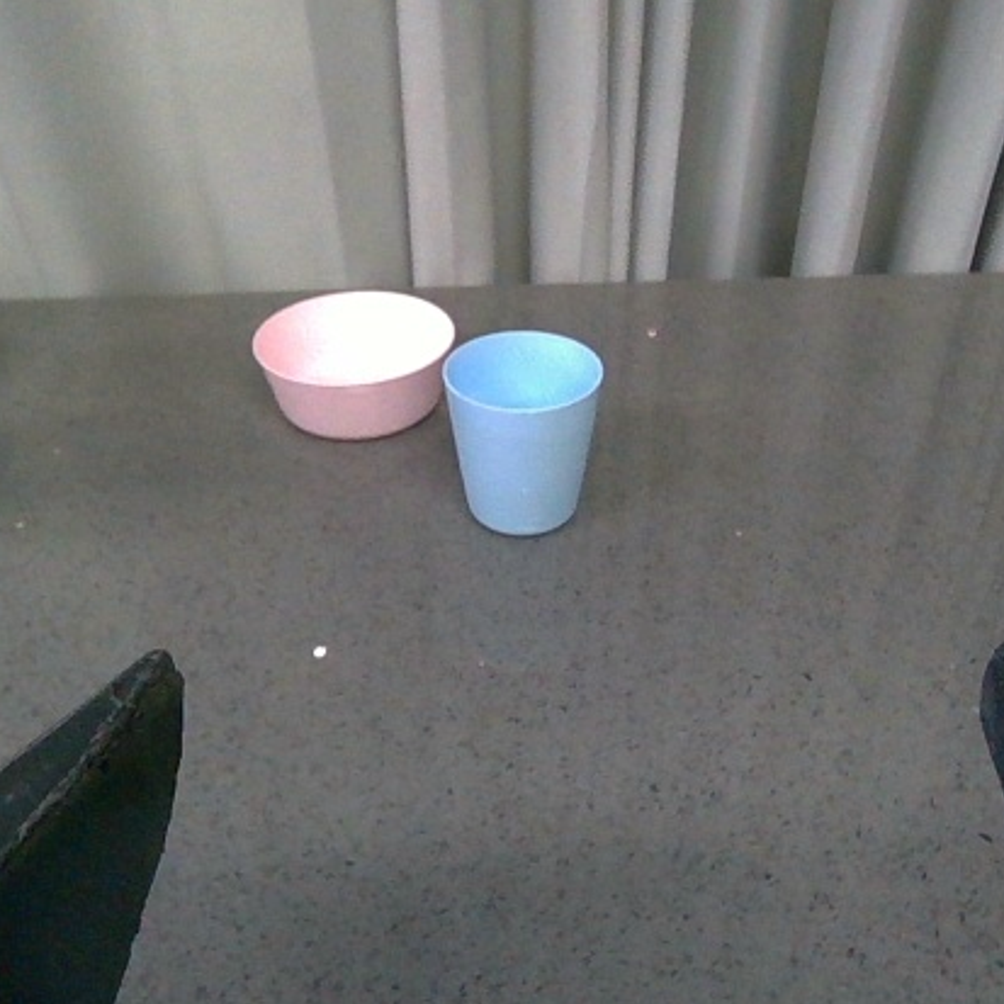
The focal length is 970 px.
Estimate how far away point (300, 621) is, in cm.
43.9
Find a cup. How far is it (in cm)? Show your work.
Location: (523, 390)
Endpoints: (522, 331), (522, 533)
Span in pixels = 533 - 331 = 202 px
True span ≈ 10.4 cm
Distance from the camera = focal length * true span / span in pixels = 970 * 10.4 / 202 = 49.9 cm
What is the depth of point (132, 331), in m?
0.688
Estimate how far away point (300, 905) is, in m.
0.323
